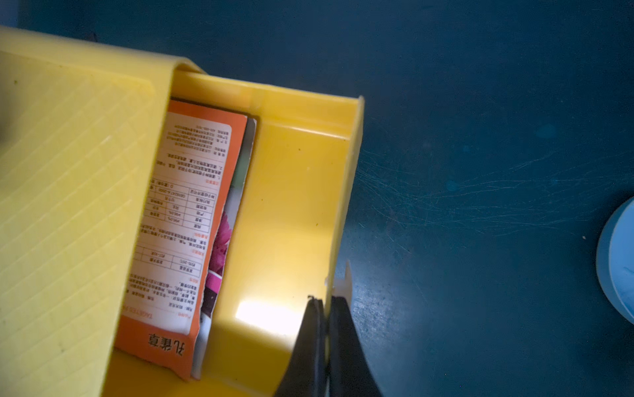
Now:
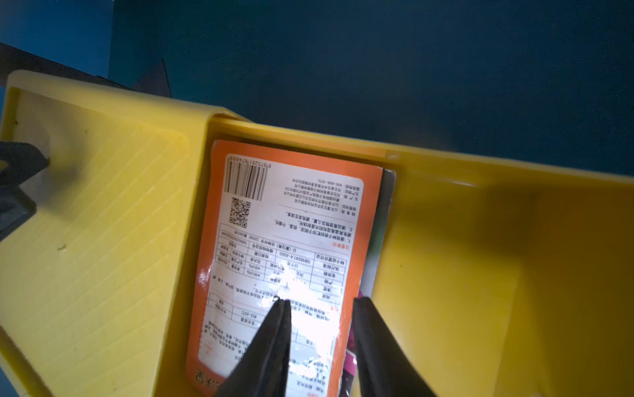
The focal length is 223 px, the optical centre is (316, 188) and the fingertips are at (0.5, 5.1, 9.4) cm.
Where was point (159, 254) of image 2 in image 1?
[118, 202]
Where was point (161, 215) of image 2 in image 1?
[120, 164]
